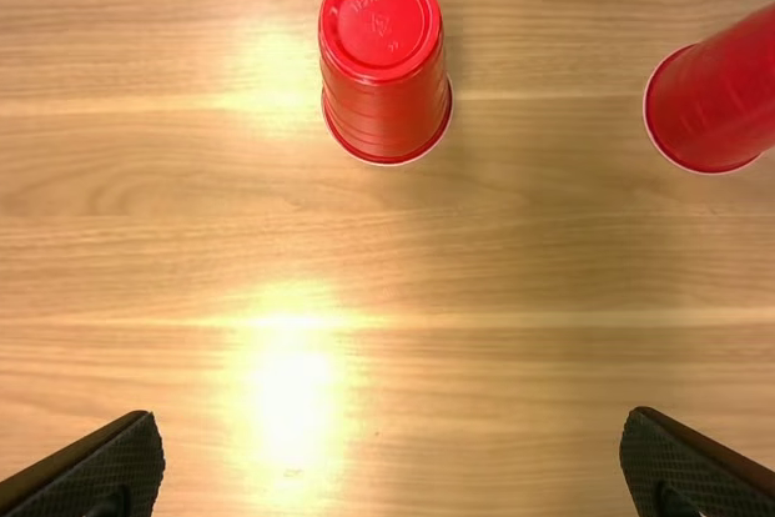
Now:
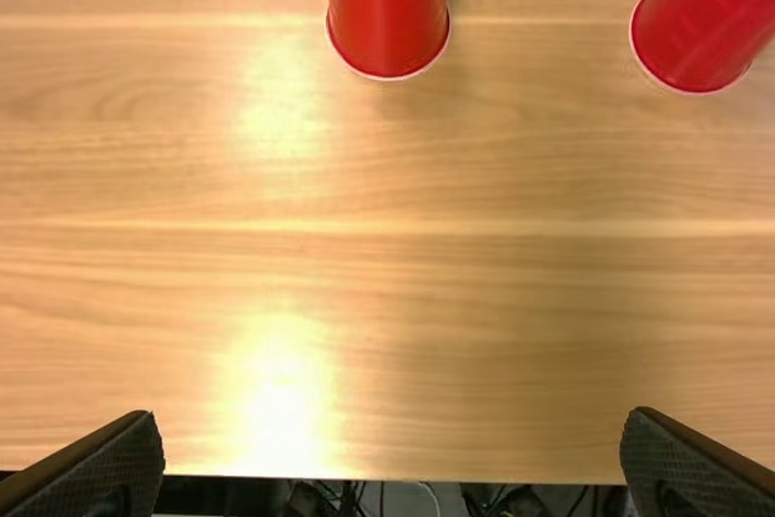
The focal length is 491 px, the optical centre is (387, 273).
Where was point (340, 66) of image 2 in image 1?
[337, 151]
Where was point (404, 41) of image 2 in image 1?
[406, 138]
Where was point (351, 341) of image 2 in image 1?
[359, 435]
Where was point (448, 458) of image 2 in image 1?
out of view
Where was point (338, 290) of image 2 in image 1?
[345, 385]
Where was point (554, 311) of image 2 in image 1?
[559, 403]
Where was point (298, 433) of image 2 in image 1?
out of view
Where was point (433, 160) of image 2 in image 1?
[438, 251]
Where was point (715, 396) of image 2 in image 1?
hidden
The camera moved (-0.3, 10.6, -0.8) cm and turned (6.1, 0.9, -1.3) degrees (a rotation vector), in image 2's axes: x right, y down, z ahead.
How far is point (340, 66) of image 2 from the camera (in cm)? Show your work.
Same point in image 1: (337, 151)
Lens distortion: small
Corrected for the turn = (337, 151) rotated by (-6.1, -0.9, 1.3) degrees = (332, 204)
Shift in y = 204 - 66 = 138 px
Pixels from centre = 204 - 273 = -69 px
Depth = (focal length * move down - pixels from centre * move ahead) / shift = (491 * 10.6 - (-69) * (-0.8)) / 138 = (5204.6 - 55.2) / 138 = 5149.4 / 138 = 37.3 cm
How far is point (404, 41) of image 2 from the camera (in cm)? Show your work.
Same point in image 1: (406, 138)
Lens distortion: small
Corrected for the turn = (406, 138) rotated by (-6.1, -0.9, 1.3) degrees = (400, 193)
Shift in y = 193 - 41 = 152 px
Pixels from centre = 193 - 273 = -80 px
Depth = (focal length * move down - pixels from centre * move ahead) / shift = (491 * 10.6 - (-80) * (-0.8)) / 152 = (5204.6 - 64) / 152 = 5140.6 / 152 = 33.8 cm
